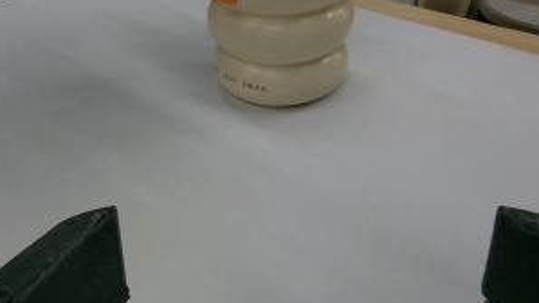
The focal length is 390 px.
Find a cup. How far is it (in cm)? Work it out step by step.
Location: (283, 42)
Opposite edges: (215, 43), (345, 43)
Size in the image = 345 − 215 = 130 px
True size ≈ 8.9 cm
Distance from the camera = focal length × true size ÷ size in the image = 390 × 8.9 ÷ 130 = 26.7 cm
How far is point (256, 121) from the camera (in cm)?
27.9
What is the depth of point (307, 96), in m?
0.278
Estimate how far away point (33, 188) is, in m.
0.236
